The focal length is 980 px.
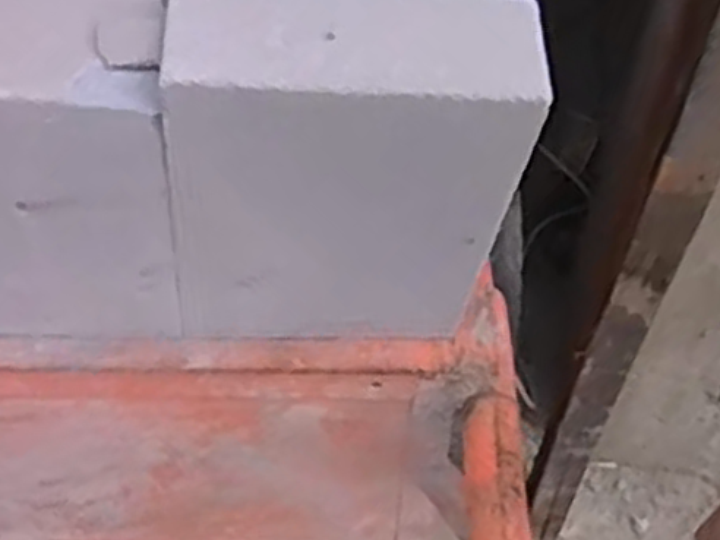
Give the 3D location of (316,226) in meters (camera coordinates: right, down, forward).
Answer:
(-0.026, -0.027, 0.591)

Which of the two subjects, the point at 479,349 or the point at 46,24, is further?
the point at 479,349

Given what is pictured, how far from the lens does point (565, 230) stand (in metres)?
1.456

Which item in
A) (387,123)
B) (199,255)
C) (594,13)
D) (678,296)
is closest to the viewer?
(387,123)

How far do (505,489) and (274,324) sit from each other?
0.623 feet

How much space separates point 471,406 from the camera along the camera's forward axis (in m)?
0.701

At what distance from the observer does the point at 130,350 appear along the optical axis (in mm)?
694

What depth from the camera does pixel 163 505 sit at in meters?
0.866

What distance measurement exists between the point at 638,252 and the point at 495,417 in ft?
0.653

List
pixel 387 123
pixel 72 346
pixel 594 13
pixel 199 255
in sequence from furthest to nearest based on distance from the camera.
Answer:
pixel 594 13 > pixel 72 346 > pixel 199 255 > pixel 387 123

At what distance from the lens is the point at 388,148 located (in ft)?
1.716

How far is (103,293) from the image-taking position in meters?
0.655

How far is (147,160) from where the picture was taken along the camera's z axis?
20.83 inches

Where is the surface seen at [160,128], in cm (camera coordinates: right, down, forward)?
(-10.5, -7.5, 50.8)

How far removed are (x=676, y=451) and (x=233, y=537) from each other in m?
0.662

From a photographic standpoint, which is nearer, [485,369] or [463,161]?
[463,161]

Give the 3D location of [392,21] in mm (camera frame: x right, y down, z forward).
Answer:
(17, -130, 506)

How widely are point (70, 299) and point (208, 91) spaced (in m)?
0.253

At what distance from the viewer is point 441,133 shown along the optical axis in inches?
20.07

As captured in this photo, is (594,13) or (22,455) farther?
(594,13)

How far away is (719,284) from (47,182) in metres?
0.732

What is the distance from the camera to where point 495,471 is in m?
0.664

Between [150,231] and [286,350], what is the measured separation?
0.500ft
